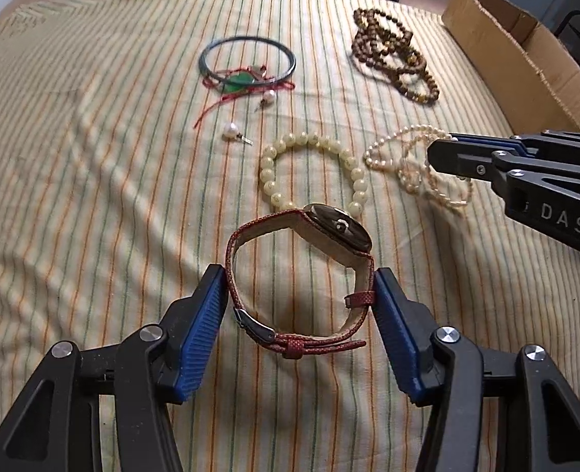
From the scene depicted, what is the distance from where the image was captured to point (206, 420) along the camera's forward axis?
120mm

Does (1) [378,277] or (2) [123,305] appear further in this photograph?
(2) [123,305]

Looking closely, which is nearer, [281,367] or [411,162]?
[281,367]

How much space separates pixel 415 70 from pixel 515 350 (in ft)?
0.724

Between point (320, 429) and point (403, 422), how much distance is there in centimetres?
4.2

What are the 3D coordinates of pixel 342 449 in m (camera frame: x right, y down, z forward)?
(0.023, 0.101, 0.122)

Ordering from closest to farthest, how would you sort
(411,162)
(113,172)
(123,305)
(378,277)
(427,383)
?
(427,383), (378,277), (123,305), (113,172), (411,162)

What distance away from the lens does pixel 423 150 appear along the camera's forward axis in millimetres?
192

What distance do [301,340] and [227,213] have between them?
79 mm

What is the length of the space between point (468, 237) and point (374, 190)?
6.8cm

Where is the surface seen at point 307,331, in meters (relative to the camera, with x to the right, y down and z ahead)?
(0.008, 0.045, 0.143)

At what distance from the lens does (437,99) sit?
212 millimetres

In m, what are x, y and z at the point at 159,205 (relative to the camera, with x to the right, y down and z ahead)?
(-0.067, -0.014, 0.153)

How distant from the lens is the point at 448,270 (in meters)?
0.162

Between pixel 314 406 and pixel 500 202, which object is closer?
pixel 314 406

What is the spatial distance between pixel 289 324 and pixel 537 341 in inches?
6.50

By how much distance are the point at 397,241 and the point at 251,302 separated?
83mm

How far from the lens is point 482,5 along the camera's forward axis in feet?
0.839

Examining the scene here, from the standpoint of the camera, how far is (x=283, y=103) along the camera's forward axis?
0.190 meters

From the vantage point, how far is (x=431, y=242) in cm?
16.7

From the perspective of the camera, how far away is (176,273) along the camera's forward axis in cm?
14.3

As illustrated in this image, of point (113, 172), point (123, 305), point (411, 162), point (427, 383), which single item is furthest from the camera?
point (411, 162)

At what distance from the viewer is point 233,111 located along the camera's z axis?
7.17 inches
